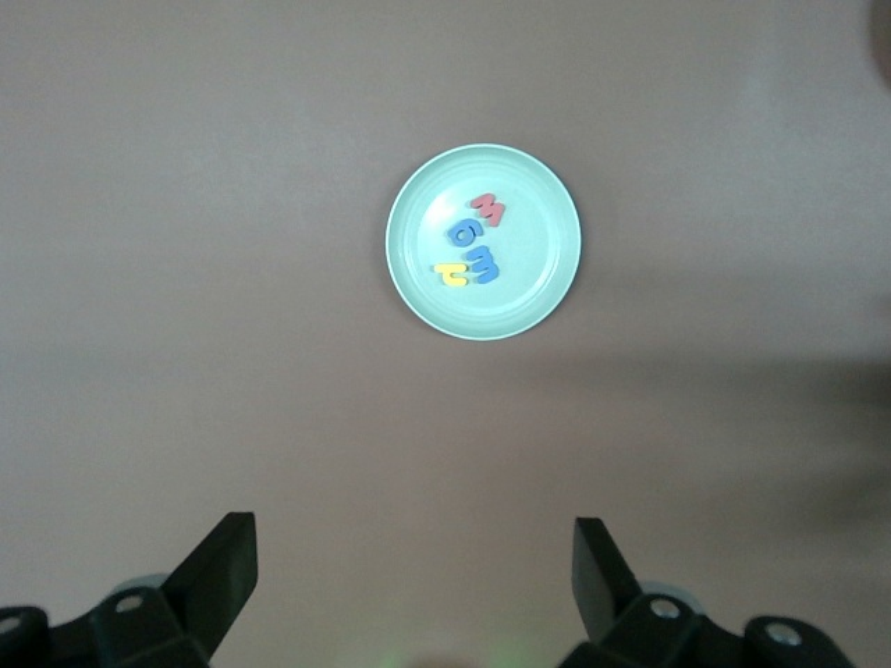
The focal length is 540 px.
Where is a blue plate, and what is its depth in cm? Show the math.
Pixel: (483, 233)
Opposite edges: (483, 145), (483, 340)
Size in pixels = 340 - 145 = 195 px
Real size ≈ 19.9 cm
Depth = focal length * real size / size in pixels = 540 * 19.9 / 195 = 55.1 cm
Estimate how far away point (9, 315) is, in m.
0.619
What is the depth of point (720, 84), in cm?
53.3
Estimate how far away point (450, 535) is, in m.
0.651
